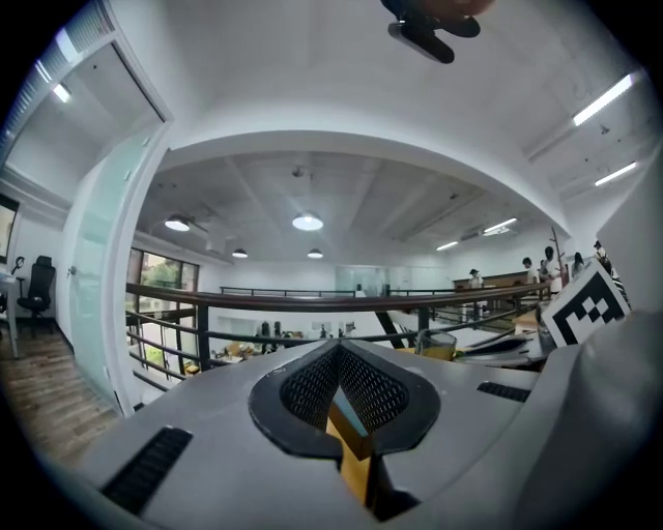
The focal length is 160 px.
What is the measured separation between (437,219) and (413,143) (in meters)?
4.423

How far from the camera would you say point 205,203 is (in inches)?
135.13

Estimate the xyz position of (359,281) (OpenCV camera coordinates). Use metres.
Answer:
(1.025, 0.696, 6.376)

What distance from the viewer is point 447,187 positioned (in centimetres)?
316.3

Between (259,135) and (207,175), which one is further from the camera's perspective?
(207,175)

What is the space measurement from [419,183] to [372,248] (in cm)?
327.9

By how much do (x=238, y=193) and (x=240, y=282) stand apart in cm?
368.1

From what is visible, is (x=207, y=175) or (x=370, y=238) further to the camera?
(x=370, y=238)

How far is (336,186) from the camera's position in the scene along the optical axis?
3.496m

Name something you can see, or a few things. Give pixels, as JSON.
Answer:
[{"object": "cup", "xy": [435, 345]}]

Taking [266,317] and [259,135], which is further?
[266,317]

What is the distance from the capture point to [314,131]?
938 mm

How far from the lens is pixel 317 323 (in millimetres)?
6559

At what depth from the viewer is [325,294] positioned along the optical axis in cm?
607.0

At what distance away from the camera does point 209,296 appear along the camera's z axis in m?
0.742

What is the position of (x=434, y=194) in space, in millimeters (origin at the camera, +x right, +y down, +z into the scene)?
(2586, -1828, 3497)

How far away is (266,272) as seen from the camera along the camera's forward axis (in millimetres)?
5951

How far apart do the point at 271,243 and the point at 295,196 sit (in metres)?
2.666
